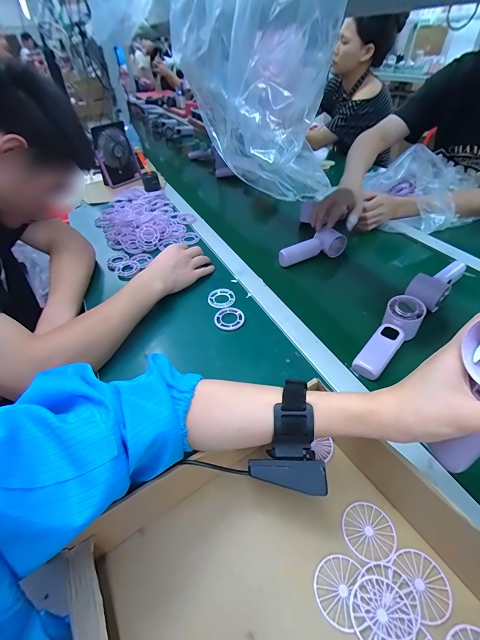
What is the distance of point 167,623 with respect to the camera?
26.3 cm

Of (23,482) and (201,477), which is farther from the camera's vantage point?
(201,477)

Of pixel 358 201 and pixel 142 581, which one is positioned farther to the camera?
pixel 358 201

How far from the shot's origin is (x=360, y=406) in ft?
0.845

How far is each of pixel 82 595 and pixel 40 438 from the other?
12.8 cm

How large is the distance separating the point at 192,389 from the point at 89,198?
3.414ft

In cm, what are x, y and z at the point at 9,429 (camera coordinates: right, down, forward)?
(-16.5, 7.8, 21.5)

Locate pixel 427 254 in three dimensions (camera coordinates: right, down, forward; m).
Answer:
(0.515, -0.178, 0.823)

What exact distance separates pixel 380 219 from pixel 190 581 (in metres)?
0.821

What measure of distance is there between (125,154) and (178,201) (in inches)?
9.99

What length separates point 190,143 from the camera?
188.1cm

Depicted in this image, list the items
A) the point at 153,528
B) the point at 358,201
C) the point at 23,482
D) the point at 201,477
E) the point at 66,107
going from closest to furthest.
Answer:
the point at 23,482 → the point at 153,528 → the point at 201,477 → the point at 66,107 → the point at 358,201

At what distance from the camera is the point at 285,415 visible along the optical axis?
0.265 m

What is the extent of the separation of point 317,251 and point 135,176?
82.8 cm

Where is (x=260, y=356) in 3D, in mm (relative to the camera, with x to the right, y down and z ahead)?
(33, 59, 481)

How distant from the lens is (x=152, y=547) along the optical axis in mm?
301

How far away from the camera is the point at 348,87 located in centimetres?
124.1

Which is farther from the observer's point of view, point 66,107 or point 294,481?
point 66,107

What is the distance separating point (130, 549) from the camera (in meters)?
0.297

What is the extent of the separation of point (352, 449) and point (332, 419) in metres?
0.129

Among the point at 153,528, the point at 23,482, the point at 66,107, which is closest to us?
the point at 23,482

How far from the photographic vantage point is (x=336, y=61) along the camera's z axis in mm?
1160

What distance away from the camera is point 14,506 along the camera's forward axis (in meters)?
0.183
